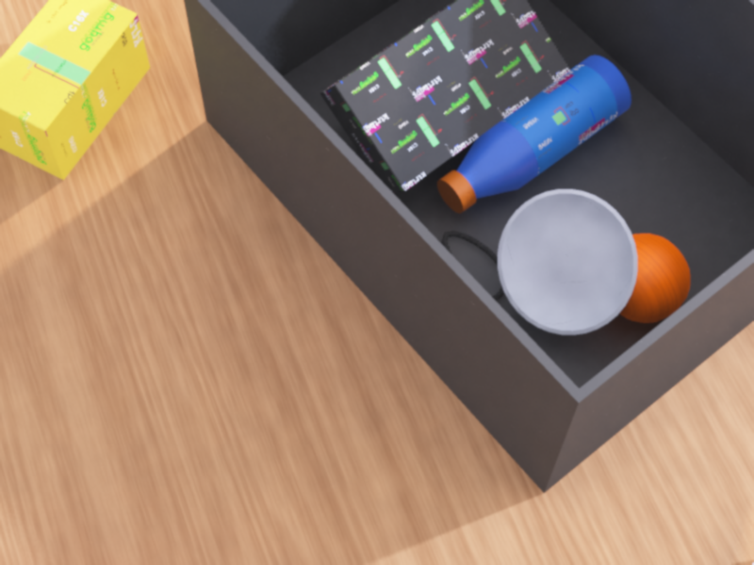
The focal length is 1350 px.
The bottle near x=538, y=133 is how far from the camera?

101.2 cm

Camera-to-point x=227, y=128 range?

104.2 cm

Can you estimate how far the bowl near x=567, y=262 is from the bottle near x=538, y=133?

10.7 cm

